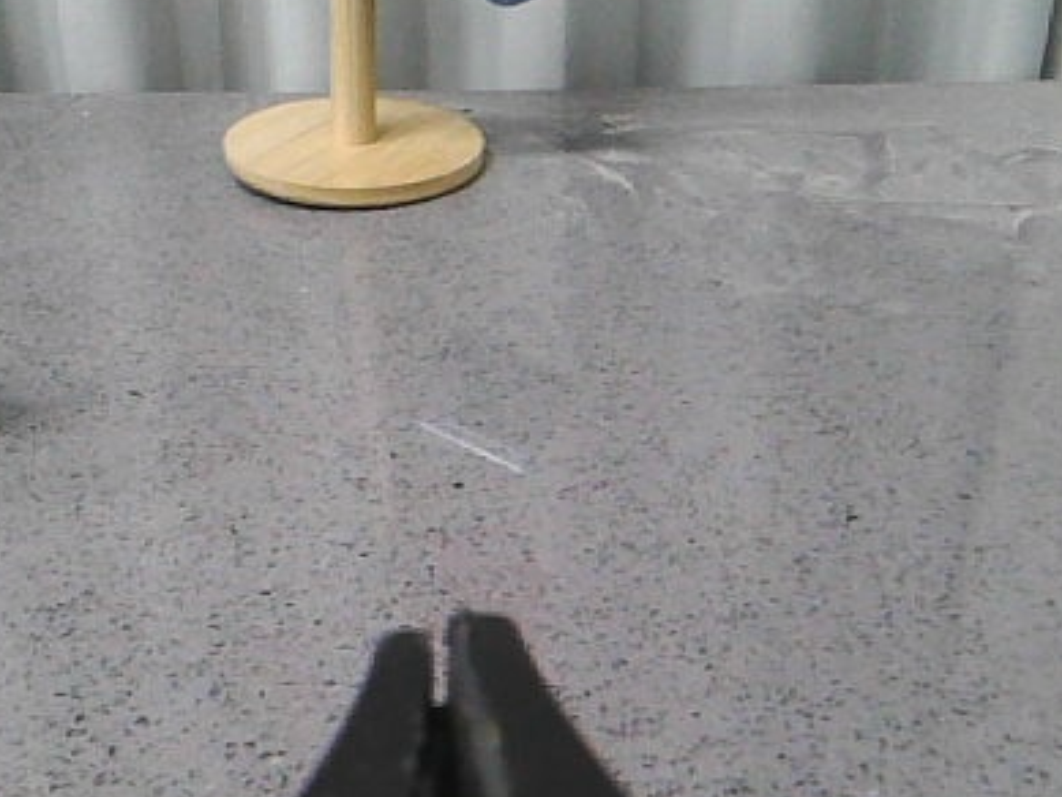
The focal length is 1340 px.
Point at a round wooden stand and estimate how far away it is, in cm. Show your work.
Position in the image: (282, 148)
Endpoints: (225, 151), (484, 151)
Size in pixels = 484 - 225 = 259 px
Physical size ≈ 12.4 cm
Distance from the camera = focal length · physical size / size in pixels = 1340 · 12.4 / 259 = 64.2 cm
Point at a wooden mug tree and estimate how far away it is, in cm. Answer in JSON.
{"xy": [353, 146], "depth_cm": 64.9}
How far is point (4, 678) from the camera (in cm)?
33.4
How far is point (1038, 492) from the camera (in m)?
0.399
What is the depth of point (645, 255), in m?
0.562
